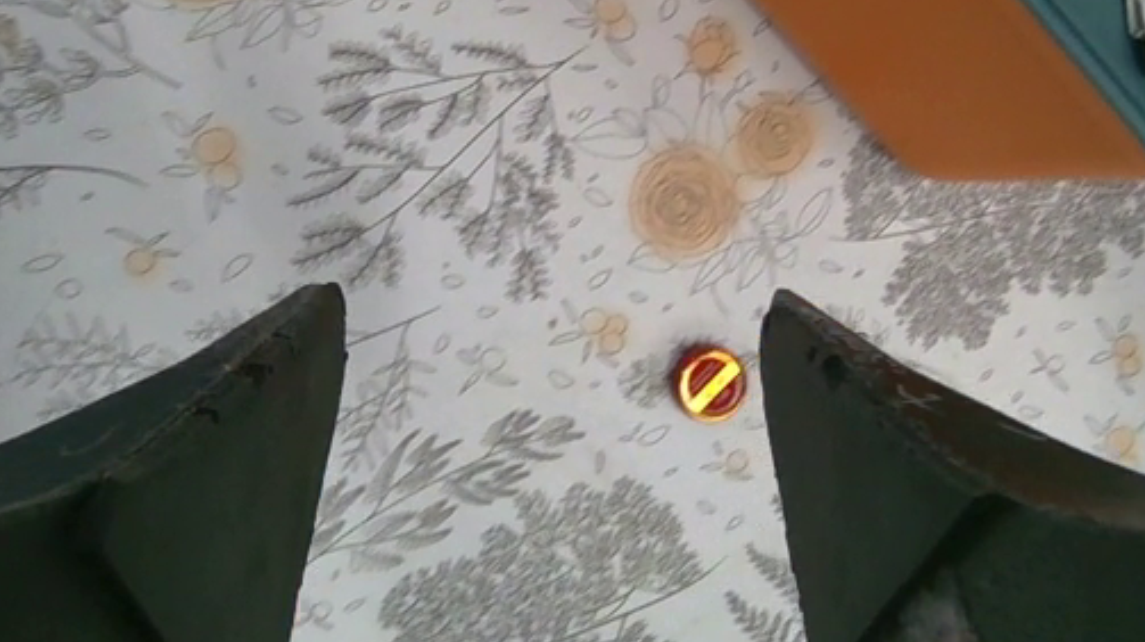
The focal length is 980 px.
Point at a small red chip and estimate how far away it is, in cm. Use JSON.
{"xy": [706, 381], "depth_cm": 33.5}
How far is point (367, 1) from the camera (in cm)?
32.3
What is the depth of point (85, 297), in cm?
30.4
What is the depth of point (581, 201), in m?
0.336
